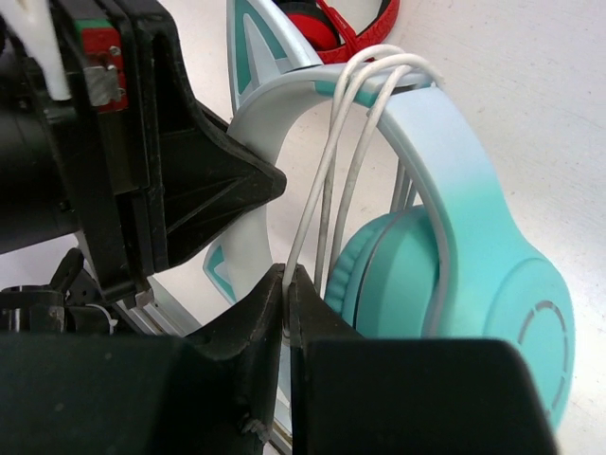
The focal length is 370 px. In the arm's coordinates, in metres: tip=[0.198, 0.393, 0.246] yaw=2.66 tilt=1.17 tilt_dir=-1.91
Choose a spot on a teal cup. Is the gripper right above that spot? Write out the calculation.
Teal cup: at (474, 284)
Where the gripper would land: (369, 308)
Offset right in the picture: about 0.064 m
Offset up in the picture: about -0.010 m (measured parallel to the ground, though from here the point appears above the landing spot)
Picture right, in the arm's axes = (cos(yaw), sin(yaw)) = (cos(2.66), sin(2.66)) = (-0.886, 0.463)
Picture up, in the arm's axes = (-sin(yaw), cos(yaw)) = (-0.463, -0.886)
Move = offset right * picture right + offset up * picture up = 0.064 * (-0.886, 0.463) + (-0.010) * (-0.463, -0.886) = (-0.052, 0.038) m
New position = tip + move = (0.198, 0.393) + (-0.052, 0.038) = (0.146, 0.431) m
Distance to move = sqrt((-0.052)^2 + 0.038^2) = 0.064 m
Lined up (within 0.02 m)? 0.064 >= 0.02, so no
